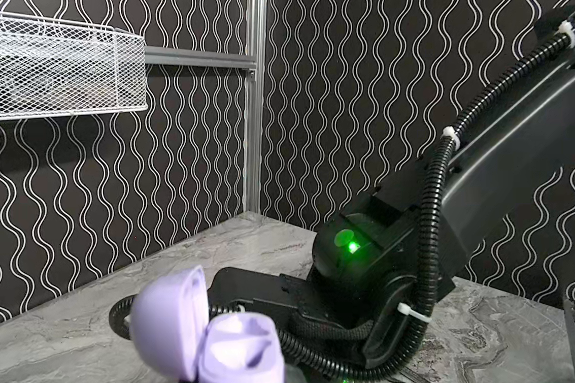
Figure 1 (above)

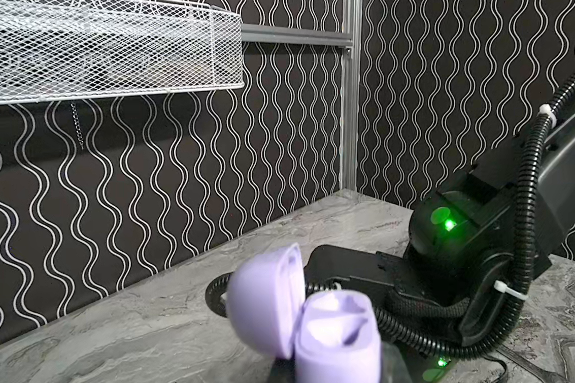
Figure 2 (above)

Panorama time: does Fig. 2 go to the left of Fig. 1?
Yes.
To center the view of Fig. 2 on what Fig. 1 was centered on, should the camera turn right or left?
Right.
